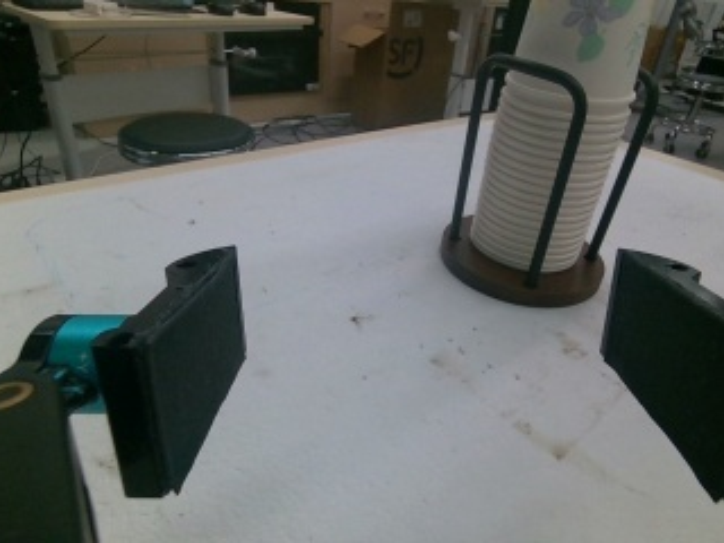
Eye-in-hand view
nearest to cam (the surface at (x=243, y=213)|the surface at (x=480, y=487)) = surface at (x=480, y=487)
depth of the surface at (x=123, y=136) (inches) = 45
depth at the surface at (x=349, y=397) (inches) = 9
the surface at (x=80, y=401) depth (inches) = 3
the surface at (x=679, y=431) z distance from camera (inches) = 3
